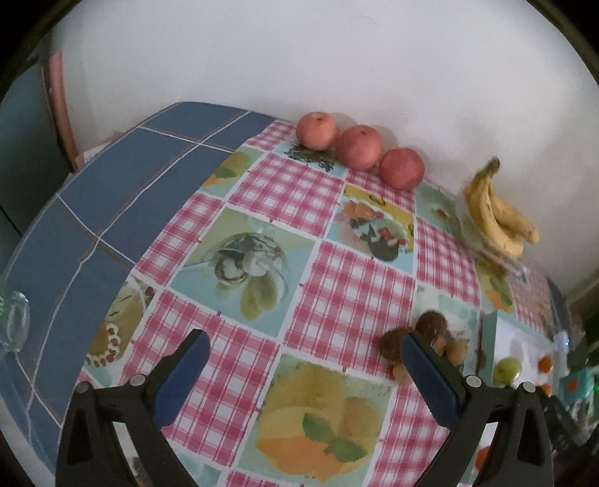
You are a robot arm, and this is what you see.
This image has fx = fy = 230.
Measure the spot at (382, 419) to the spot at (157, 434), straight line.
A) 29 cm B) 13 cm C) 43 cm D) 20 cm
D) 20 cm
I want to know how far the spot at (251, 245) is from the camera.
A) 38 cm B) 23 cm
B) 23 cm
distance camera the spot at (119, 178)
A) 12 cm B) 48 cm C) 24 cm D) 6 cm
C) 24 cm
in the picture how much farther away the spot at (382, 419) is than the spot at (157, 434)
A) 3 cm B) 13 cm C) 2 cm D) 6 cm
B) 13 cm
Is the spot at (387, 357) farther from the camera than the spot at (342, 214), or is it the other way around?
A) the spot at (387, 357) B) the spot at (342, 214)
B) the spot at (342, 214)
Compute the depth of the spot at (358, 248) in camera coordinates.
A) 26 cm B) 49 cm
A) 26 cm
